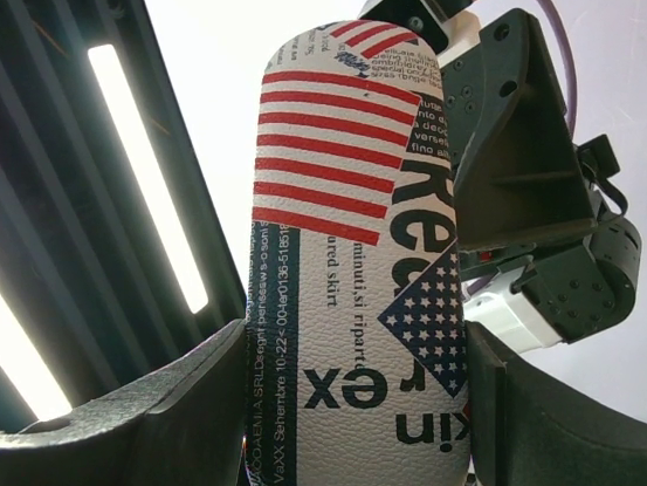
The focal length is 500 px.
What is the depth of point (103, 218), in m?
2.014
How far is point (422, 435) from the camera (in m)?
0.125
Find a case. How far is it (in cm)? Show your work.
Pixel: (358, 282)
Edges: (249, 281), (459, 281)
Span in the image = 459 - 249 = 210 px
Actual span ≈ 5.7 cm
Depth = focal length * actual span / span in the image = 500 * 5.7 / 210 = 13.6 cm
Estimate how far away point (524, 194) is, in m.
0.198
